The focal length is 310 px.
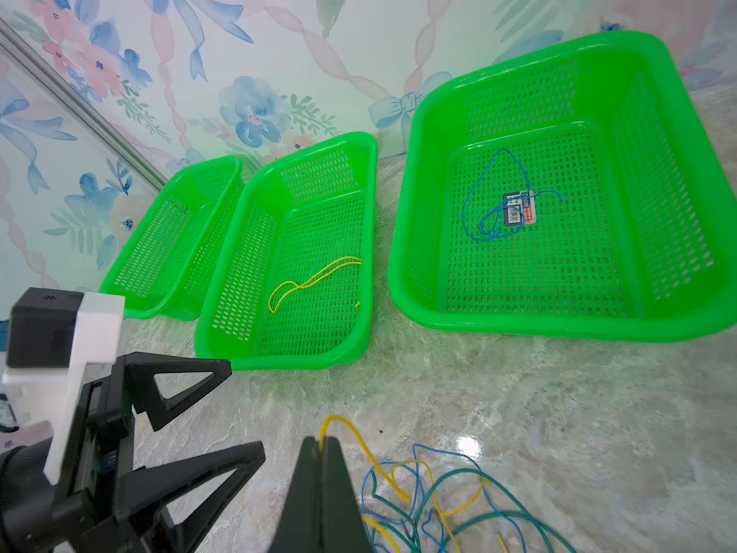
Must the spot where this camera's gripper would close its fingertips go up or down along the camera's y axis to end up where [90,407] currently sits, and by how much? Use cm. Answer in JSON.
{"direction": "down", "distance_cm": 2.9}

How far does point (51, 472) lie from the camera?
0.456 feet

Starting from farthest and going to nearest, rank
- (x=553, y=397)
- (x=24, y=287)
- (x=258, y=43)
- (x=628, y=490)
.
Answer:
(x=24, y=287), (x=258, y=43), (x=553, y=397), (x=628, y=490)

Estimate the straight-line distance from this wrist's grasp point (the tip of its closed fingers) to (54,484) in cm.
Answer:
17.8

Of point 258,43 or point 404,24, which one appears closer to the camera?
point 404,24

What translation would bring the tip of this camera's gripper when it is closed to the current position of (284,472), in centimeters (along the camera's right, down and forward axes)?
(-9.5, 18.1, 28.6)

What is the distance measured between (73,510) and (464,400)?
338 mm

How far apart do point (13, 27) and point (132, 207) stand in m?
0.37

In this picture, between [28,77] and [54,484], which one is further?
[28,77]

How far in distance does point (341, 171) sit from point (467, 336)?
340mm

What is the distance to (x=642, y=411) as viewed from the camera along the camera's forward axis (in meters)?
0.32

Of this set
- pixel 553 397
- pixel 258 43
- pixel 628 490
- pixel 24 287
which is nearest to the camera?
pixel 628 490

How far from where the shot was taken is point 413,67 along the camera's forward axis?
0.50 m

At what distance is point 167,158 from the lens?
73.2 cm

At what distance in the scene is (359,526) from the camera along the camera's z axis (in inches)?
2.45

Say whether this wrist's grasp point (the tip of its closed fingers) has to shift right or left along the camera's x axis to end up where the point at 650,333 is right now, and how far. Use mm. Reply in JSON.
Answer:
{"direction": "right", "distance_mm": 217}

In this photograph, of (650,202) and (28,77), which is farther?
(28,77)

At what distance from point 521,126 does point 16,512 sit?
0.65 metres

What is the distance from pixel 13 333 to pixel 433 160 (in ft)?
1.60

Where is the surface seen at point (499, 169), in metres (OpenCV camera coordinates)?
(0.194, -0.152, 0.505)

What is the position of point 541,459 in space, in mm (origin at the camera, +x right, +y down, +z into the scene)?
(159, 160, 317)

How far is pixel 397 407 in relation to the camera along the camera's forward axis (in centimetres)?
37.9

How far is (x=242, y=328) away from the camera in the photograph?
478 mm

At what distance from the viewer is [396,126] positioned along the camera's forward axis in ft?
1.92

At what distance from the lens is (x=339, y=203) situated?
0.59m

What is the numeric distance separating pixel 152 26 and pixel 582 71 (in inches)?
26.23

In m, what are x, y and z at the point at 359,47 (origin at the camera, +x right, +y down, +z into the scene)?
(-0.018, -0.333, 0.486)
